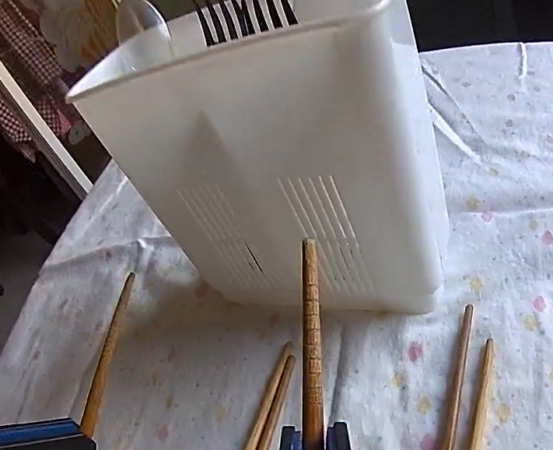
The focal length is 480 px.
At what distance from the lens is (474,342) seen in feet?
0.689

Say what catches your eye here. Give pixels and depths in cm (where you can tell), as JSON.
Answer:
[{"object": "holder", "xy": [271, 148], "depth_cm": 18.0}, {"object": "darker chopstick", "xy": [311, 359]}]

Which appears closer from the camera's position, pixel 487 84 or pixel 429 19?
pixel 487 84

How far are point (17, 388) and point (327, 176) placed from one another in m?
0.293

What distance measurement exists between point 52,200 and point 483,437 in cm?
235.8

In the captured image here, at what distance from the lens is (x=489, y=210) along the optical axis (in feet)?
0.861

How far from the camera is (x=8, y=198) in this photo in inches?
66.49

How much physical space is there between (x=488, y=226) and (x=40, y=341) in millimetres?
337

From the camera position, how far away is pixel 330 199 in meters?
0.191

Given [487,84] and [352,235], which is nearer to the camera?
[352,235]

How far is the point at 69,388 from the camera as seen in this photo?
0.960ft

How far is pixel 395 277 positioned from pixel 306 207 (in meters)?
0.054

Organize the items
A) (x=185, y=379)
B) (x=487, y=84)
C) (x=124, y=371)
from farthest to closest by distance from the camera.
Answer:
(x=487, y=84) > (x=124, y=371) > (x=185, y=379)

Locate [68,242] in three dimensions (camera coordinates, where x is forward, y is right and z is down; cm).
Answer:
(43.1, -19.9, 0.9)

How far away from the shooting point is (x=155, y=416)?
9.85 inches

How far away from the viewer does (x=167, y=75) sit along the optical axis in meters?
0.167

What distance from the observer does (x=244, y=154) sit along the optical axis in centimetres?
18.7

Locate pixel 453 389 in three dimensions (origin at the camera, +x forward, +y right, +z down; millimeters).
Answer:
(194, 79, 71)
